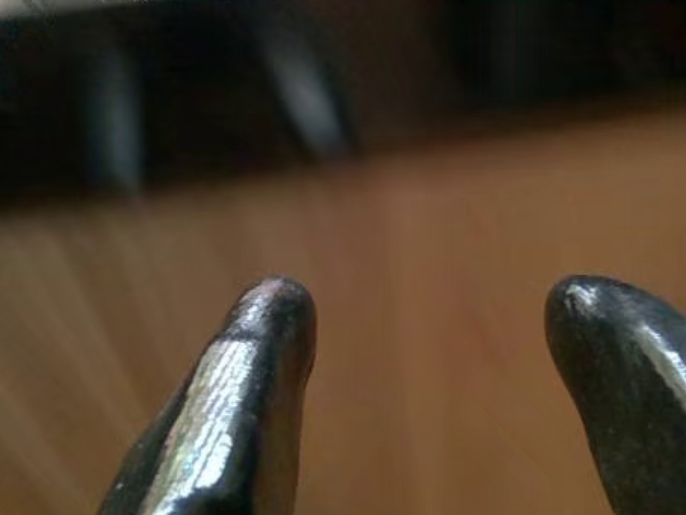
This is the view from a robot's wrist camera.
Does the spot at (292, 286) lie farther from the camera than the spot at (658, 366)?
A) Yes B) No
A) Yes

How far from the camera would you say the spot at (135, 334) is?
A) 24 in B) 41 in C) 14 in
C) 14 in

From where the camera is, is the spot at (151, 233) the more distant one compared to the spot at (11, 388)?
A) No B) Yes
A) No

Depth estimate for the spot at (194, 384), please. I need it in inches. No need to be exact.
3 in.

